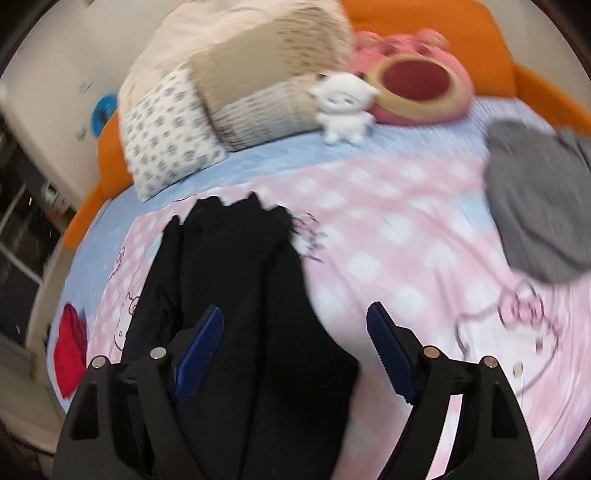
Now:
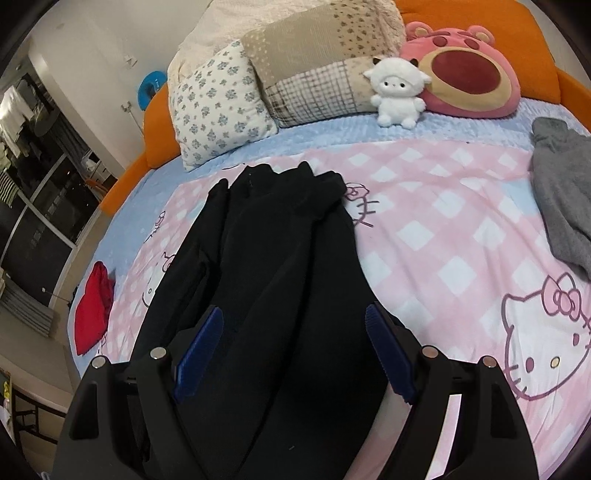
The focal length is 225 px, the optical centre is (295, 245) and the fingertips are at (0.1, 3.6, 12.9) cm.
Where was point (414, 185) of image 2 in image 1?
[362, 211]
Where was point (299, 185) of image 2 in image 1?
[247, 222]
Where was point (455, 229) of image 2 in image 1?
[405, 256]
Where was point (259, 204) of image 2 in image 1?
[211, 243]
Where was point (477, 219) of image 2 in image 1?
[427, 242]
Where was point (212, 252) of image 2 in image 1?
[172, 295]
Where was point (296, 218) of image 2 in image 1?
[246, 260]
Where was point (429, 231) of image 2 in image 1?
[378, 261]
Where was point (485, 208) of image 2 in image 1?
[436, 229]
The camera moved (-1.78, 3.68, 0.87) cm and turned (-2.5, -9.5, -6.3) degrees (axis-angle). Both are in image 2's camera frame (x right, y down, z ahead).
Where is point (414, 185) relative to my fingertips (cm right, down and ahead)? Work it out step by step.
Match in image 1: (362, 211)
Lens distortion: too large to triangulate
Depth by eye ≈ 27.4 cm
Right of the camera ≈ 16.6 cm
Down from the camera ≈ -8.3 cm
Offset = (right, down, depth) - fingertips = (16.6, -8.3, 27.4) - (0.1, 3.6, 12.9) = (16.5, -11.9, 14.5) cm
Is that point where the fingertips would close? no
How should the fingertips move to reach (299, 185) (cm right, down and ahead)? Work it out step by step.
Match in image 1: (247, 222)
Lens distortion: small
Corrected for the turn = (247, 222) rotated by (2.5, 9.5, 6.3) degrees = (288, 210)
Parallax in y = 210 - 185 = 25 px
Pixels from centre = 210 - 245 = -35 px
Depth = (focal length * move down - pixels from centre * move ahead) / parallax = (225 * 3.68 - (-35) * 0.87) / 25 = (828 - (-30.45)) / 25 = 858.45 / 25 = 34.3 cm
Right of the camera ≈ 0.6 cm
Down from the camera ≈ -9.3 cm
Offset = (right, down, depth) - fingertips = (0.6, -9.3, 34.3) - (0.1, 3.6, 12.9) = (0.5, -12.9, 21.4) cm
Is that point where the fingertips would close? no
